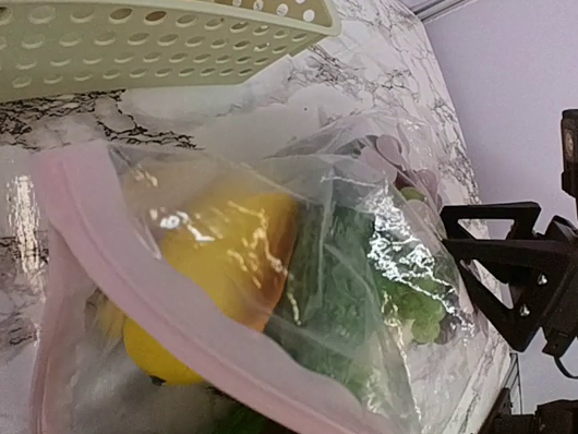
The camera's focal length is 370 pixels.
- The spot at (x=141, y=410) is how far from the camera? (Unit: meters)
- ~0.149 meters.
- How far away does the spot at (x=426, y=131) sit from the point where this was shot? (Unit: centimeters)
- ~47.6 centimeters.
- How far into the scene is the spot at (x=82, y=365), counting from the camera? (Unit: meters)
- ~0.137 meters.
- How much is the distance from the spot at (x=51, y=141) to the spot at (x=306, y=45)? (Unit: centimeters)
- ~14.8 centimeters.
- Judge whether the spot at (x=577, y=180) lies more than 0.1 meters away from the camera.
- Yes.
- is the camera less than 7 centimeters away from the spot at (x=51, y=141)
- No.
